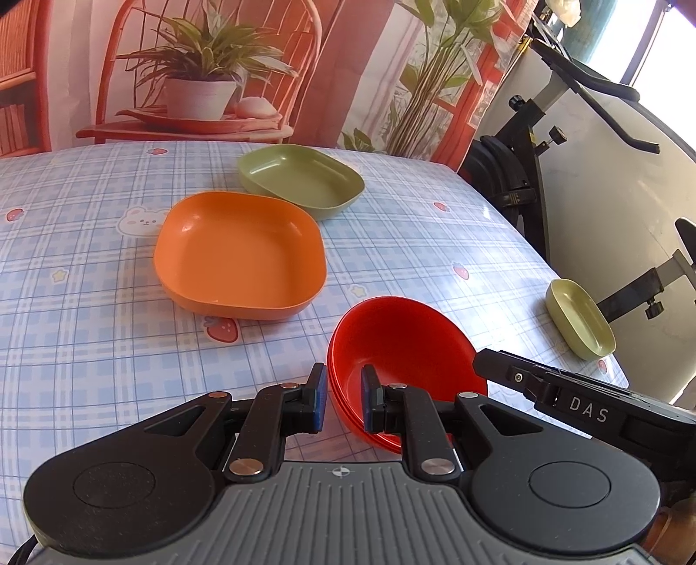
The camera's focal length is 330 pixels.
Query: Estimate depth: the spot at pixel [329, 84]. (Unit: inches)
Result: The camera is 22.9 in from the spot at pixel [329, 84].
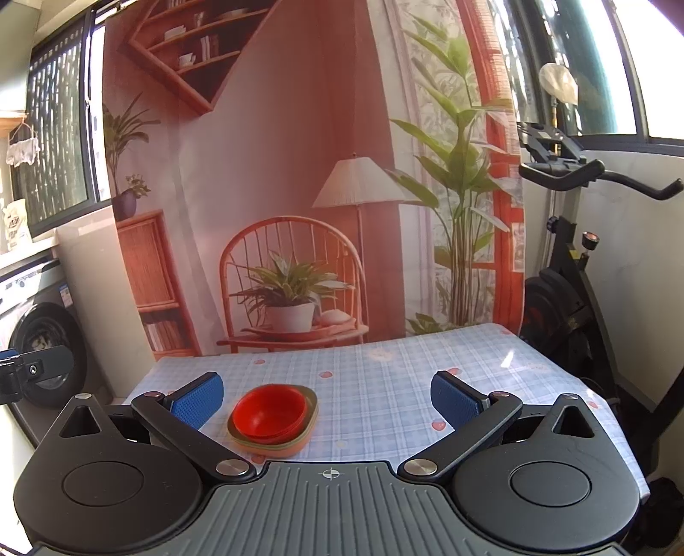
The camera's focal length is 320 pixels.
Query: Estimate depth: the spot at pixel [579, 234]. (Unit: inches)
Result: The camera is 29.2 in from the spot at pixel [579, 234].
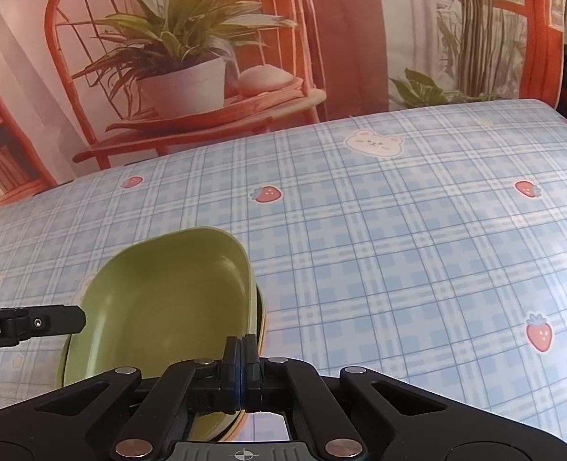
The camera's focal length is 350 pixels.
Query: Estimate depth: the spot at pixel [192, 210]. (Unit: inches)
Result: The camera is 13.9 in from the spot at pixel [192, 210].
